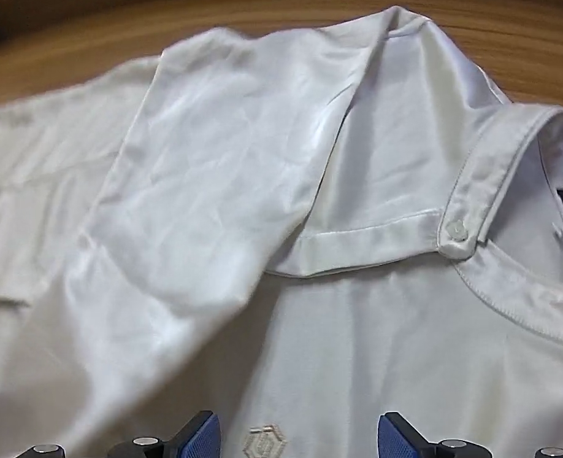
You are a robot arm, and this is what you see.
Tell me how far into the scene point (503,159) sits, measured from the camera. Tell me briefly. Answer: Point (503,159) appears at a camera distance of 9.9 inches.
depth of point (135,232) relative to point (457,186), how much more
Tell me briefly. Answer: Point (135,232) is more remote from the camera than point (457,186) by 1.9 inches.
In this photo, does point (429,411) lie less than 10 inches from the point the shot was taken from? Answer: Yes.
